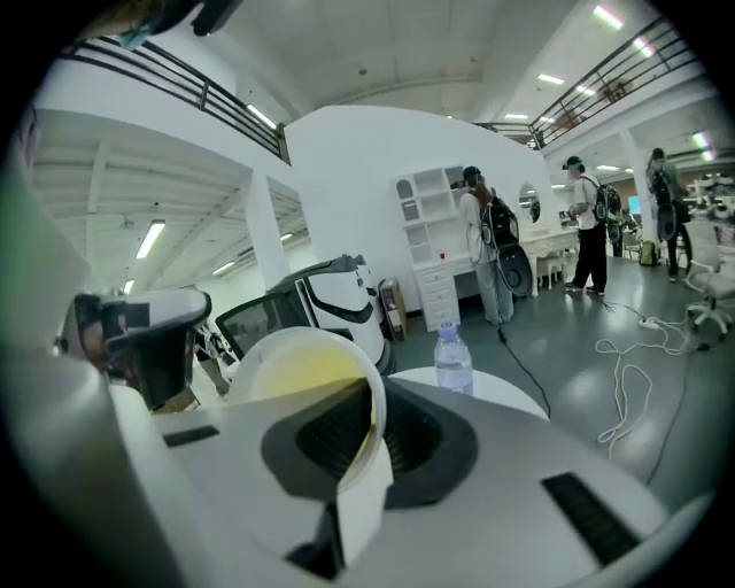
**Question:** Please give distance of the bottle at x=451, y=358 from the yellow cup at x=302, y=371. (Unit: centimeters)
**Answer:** about 25cm

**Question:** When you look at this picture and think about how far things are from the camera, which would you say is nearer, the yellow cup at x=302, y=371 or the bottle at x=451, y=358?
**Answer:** the yellow cup

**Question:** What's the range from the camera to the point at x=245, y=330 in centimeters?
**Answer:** about 83cm

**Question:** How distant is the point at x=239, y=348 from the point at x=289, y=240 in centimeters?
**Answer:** about 457cm

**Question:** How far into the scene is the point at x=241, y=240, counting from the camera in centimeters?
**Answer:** about 374cm

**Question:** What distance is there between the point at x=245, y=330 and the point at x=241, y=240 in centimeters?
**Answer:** about 428cm

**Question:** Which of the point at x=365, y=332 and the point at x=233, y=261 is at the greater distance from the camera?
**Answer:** the point at x=233, y=261

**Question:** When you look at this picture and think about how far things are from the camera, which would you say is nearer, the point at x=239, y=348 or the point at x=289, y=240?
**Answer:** the point at x=239, y=348

